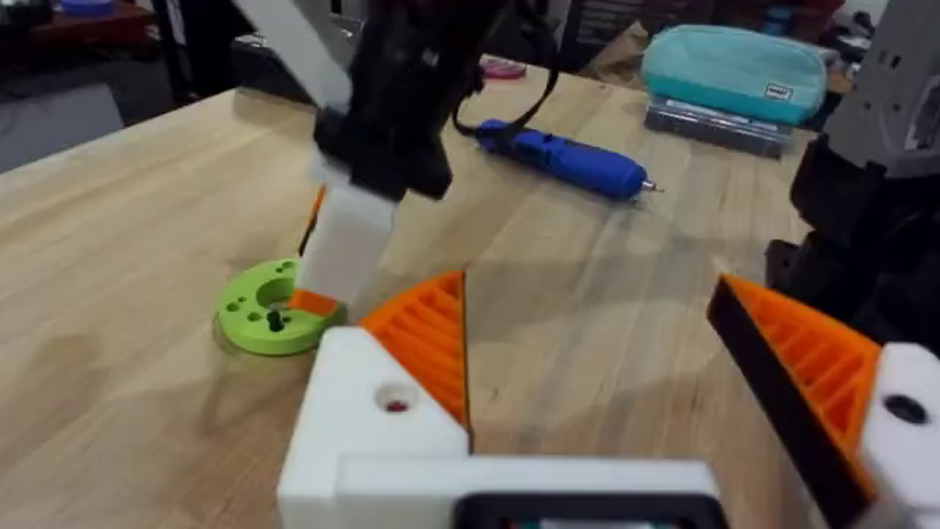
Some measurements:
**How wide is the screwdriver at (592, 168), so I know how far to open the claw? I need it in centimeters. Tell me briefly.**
The screwdriver at (592, 168) measures 4 centimeters across.

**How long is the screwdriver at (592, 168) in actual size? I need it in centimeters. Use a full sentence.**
The real-world length of the screwdriver at (592, 168) comes to approximately 18 centimeters.

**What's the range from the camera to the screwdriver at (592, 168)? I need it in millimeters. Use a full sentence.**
The estimated depth of the screwdriver at (592, 168) from the camera is 578 millimeters.

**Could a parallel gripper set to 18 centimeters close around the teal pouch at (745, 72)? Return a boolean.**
true

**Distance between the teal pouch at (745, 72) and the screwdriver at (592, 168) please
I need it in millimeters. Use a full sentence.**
A string stretched from the teal pouch at (745, 72) to the screwdriver at (592, 168) would measure 340 millimeters.

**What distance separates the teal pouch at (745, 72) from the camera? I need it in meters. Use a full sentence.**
The teal pouch at (745, 72) lies at roughly 0.74 meters from the camera.

